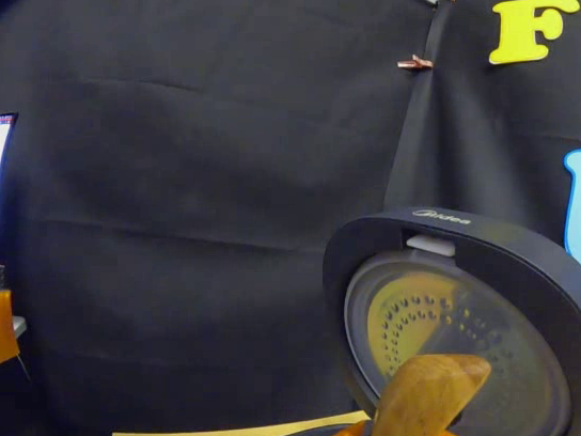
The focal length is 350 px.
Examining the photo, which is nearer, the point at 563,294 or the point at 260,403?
the point at 563,294

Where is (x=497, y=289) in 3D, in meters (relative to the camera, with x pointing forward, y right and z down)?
(0.121, 0.085, 0.032)

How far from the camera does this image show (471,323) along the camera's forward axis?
0.16 metres

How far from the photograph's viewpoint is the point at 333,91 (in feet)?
2.93

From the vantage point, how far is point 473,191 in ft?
2.42

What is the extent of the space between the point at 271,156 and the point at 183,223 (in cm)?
28.0

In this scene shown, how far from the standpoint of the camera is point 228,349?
855 mm

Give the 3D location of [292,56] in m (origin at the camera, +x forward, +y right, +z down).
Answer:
(0.841, -0.029, -0.495)

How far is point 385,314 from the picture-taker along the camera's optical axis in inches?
8.45

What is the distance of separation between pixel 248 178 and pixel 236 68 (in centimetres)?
32.2

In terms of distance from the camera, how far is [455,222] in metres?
0.15

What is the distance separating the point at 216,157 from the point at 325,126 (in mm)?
300

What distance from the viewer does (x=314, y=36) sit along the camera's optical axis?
2.811 ft

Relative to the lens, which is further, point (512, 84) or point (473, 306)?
point (512, 84)

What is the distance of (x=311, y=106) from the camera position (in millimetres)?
875

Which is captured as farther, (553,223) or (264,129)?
(264,129)

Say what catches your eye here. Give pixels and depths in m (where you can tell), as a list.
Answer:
- lid [468,342]
- wooden spoon [421,398]: 0.086 m

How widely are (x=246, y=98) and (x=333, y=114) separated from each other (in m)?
0.24
